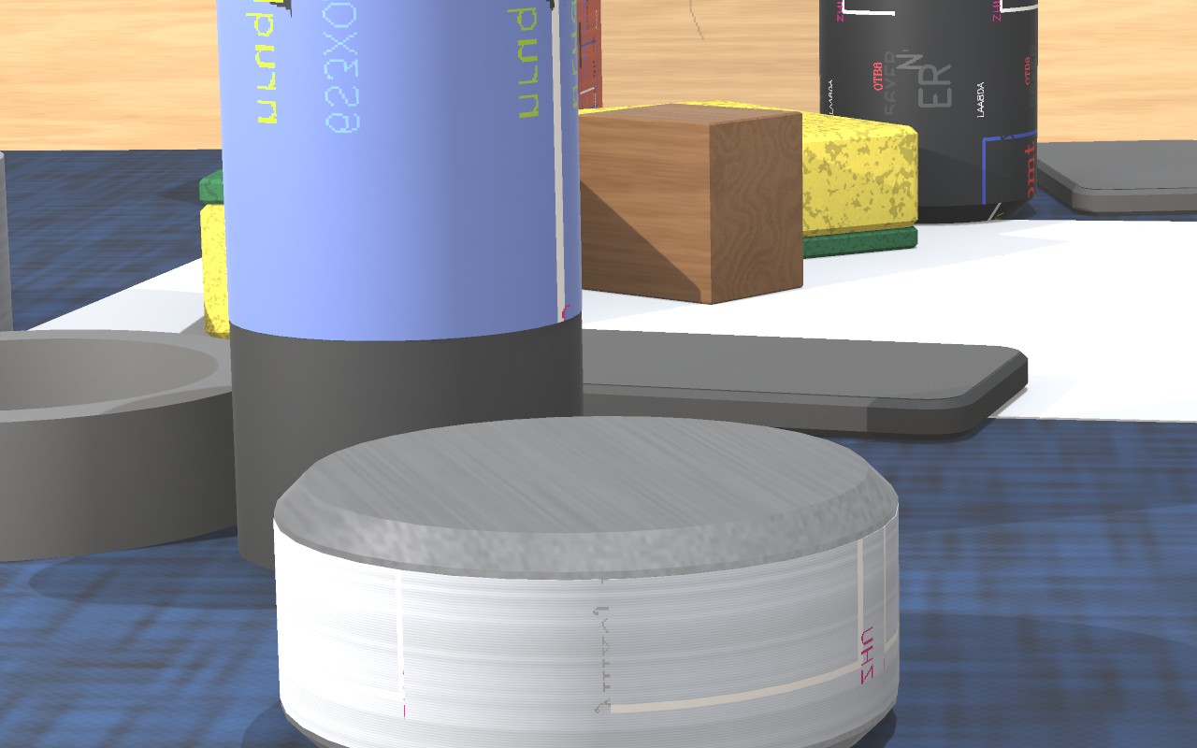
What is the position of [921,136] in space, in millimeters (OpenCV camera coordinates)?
(95, -70, 931)

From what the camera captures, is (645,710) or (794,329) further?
(794,329)

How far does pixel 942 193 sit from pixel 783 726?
0.548 meters

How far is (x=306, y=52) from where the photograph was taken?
1.649ft

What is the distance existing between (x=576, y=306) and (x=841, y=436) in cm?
11.1

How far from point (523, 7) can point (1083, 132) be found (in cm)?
73.9

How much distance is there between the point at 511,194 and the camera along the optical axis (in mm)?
510

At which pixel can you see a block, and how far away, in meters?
[691,202], 0.793 meters

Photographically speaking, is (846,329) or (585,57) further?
(585,57)

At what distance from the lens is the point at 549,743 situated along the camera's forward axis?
393mm

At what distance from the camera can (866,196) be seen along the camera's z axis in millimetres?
878

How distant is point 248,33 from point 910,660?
0.489 ft

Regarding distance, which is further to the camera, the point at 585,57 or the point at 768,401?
the point at 585,57

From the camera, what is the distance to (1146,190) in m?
0.952

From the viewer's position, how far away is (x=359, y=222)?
1.656 ft

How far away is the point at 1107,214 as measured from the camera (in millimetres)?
953

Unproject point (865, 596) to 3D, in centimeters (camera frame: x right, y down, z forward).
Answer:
(3.5, 2.9, 41.0)

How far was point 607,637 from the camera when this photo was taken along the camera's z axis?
0.390 metres
